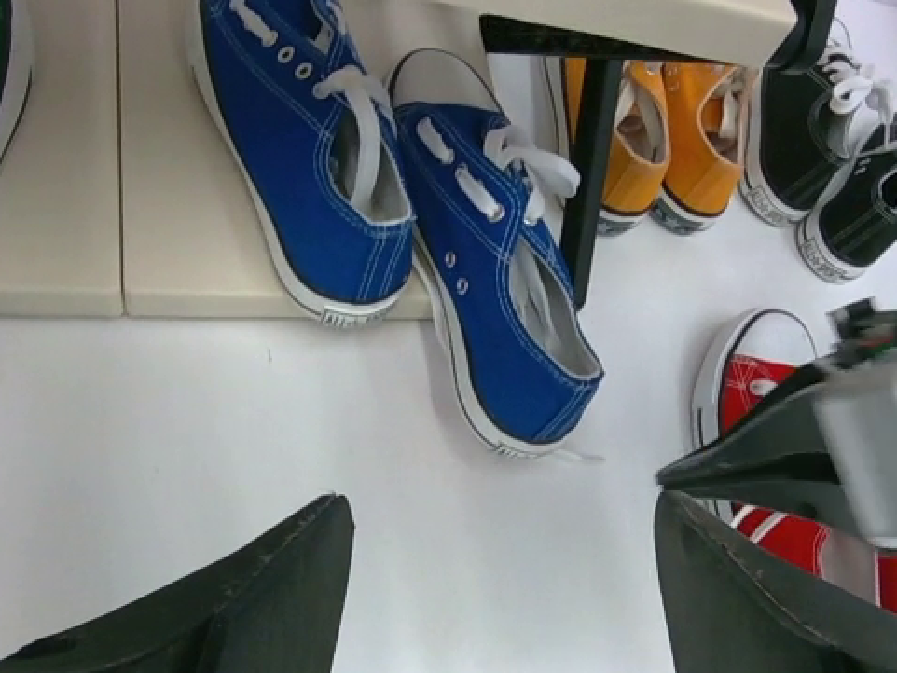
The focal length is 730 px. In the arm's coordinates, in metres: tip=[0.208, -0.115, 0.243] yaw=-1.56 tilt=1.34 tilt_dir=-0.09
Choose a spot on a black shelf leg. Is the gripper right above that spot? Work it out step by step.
Black shelf leg: at (601, 86)
Where the gripper would land: (319, 654)
Gap right in the image ~ 0.104 m
Gap up in the image ~ 0.298 m
Image right, in the arm's axes = (cos(yaw), sin(yaw)) = (cos(-1.56), sin(-1.56)) = (0.011, -1.000)
Image up, in the arm's axes = (-sin(yaw), cos(yaw)) = (1.000, 0.011)
Move = gap right * image right + gap up * image up = 0.104 * (0.011, -1.000) + 0.298 * (1.000, 0.011) = (0.299, -0.101) m
Goal = tip + move = (0.208, -0.115) + (0.299, -0.101) = (0.507, -0.216) m
Distance to move = sqrt(0.299**2 + (-0.101)**2) = 0.316 m
Lined up (within 0.02 m)? 0.316 >= 0.02, so no
